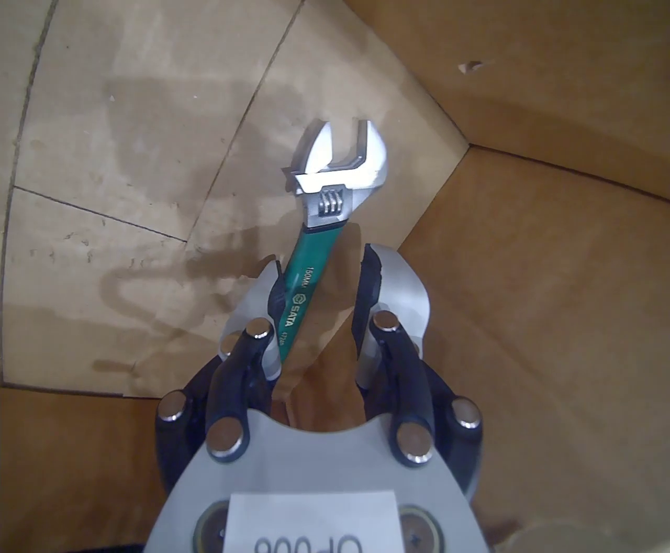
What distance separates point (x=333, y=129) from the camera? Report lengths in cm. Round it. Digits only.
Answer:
11
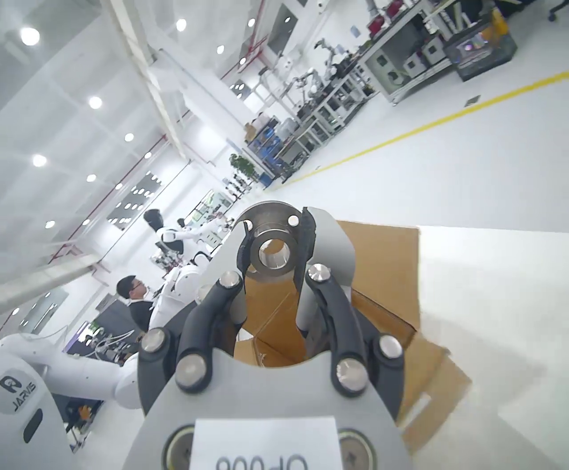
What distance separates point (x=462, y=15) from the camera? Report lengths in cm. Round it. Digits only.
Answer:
176
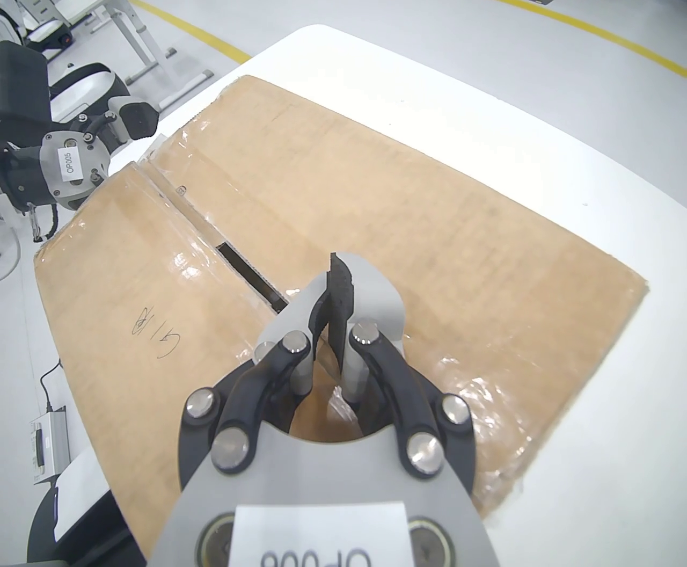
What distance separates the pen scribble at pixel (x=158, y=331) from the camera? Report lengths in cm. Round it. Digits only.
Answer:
14
